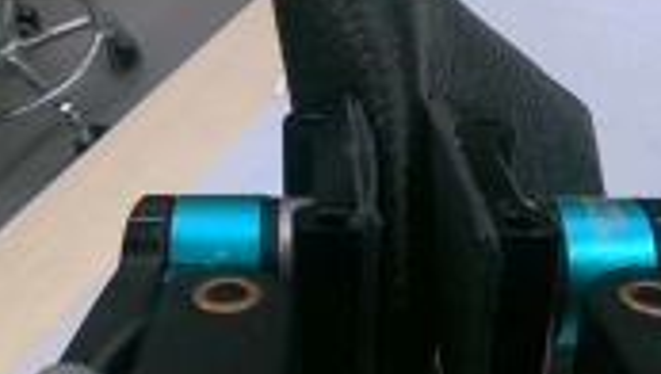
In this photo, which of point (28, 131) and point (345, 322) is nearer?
point (345, 322)

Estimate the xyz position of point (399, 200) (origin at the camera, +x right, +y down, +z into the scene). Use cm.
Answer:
(0.8, 0.2, 10.1)

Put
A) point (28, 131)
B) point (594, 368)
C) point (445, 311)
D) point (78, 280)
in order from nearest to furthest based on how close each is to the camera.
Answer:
1. point (594, 368)
2. point (445, 311)
3. point (78, 280)
4. point (28, 131)

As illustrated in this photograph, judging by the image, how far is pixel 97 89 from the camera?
134.1 cm

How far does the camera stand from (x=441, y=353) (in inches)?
3.81

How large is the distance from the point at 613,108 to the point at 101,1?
48.43 inches

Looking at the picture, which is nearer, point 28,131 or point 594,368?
point 594,368

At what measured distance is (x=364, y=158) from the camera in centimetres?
9.7

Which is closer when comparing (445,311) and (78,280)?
(445,311)

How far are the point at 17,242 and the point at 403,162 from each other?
34.8cm

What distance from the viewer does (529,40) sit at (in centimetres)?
44.4

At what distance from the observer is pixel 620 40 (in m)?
0.44

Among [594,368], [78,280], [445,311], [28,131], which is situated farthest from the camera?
[28,131]

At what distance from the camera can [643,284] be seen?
0.08 meters

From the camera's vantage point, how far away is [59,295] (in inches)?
15.18

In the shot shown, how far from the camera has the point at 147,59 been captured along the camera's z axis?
1372 millimetres

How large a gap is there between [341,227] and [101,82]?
52.64 inches

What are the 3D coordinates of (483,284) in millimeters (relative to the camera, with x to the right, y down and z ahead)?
(15, 9, 82)

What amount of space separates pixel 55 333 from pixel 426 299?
30.9cm

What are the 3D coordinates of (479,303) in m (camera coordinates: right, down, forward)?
(0.015, 0.011, 0.083)

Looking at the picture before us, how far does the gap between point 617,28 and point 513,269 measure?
40.0 centimetres

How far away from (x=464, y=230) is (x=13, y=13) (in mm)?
1359

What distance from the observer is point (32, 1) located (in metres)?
1.40
